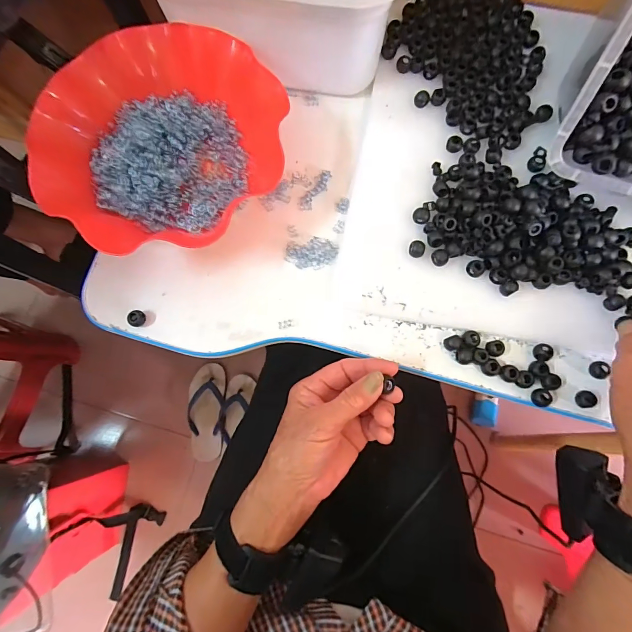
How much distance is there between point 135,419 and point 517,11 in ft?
3.619

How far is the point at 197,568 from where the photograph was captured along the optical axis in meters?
0.298

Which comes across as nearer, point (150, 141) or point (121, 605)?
point (121, 605)

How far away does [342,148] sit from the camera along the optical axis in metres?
0.382

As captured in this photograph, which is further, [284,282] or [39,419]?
[39,419]

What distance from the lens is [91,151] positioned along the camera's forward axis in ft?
1.178

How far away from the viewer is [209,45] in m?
0.340

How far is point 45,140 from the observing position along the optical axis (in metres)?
0.324

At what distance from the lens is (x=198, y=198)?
0.360 metres

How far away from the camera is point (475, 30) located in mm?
387

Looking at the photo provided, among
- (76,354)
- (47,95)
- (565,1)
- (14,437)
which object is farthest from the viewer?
(76,354)

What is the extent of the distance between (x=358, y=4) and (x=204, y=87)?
0.165 meters

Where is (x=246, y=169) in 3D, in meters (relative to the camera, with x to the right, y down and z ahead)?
(-0.071, -0.151, 0.372)

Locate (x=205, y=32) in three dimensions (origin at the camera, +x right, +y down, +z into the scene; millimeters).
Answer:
(-102, -262, 335)

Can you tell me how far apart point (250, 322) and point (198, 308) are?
53 millimetres

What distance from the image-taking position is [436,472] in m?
0.383

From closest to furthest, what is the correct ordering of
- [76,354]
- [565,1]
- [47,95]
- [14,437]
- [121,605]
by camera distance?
[121,605] < [47,95] < [565,1] < [14,437] < [76,354]

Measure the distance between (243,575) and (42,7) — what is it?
64.1cm

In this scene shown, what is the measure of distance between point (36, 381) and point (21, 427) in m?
0.111

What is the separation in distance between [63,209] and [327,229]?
0.239 metres

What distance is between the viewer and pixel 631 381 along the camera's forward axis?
0.837ft

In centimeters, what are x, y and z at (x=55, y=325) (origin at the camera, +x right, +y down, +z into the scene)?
(-73.2, 2.5, 101.9)

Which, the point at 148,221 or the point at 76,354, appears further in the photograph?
the point at 76,354
